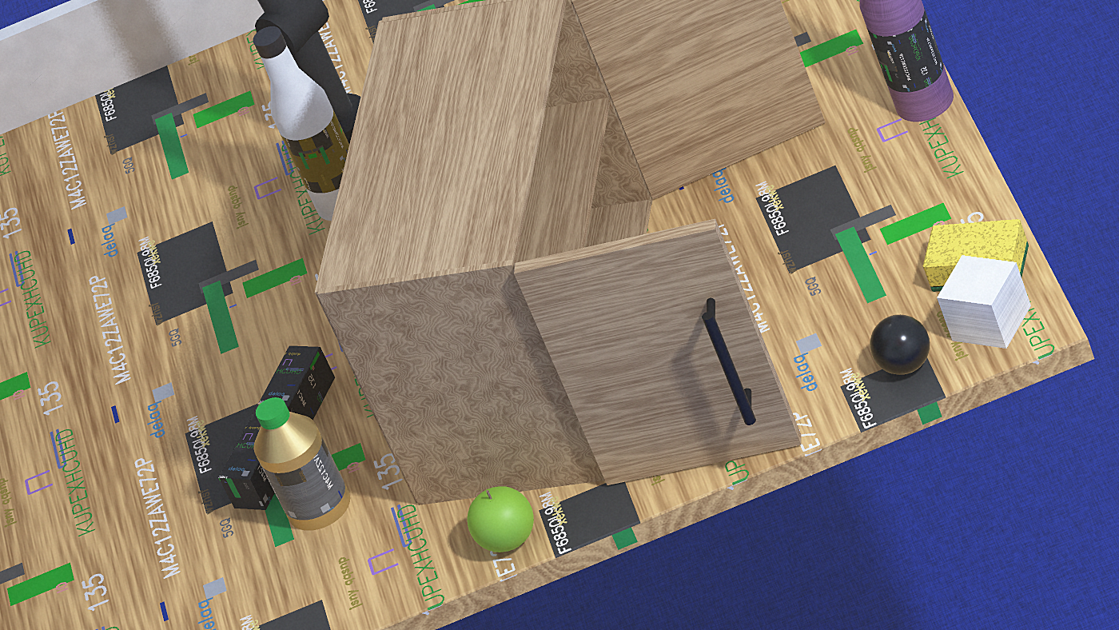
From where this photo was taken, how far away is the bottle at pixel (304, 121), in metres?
Around 4.69 m.
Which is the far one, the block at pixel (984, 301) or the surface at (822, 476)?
The surface at (822, 476).
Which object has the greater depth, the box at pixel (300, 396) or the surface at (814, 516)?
The surface at (814, 516).
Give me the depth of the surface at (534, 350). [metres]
Around 4.25 m.
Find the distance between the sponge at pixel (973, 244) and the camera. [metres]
Around 4.39 m.
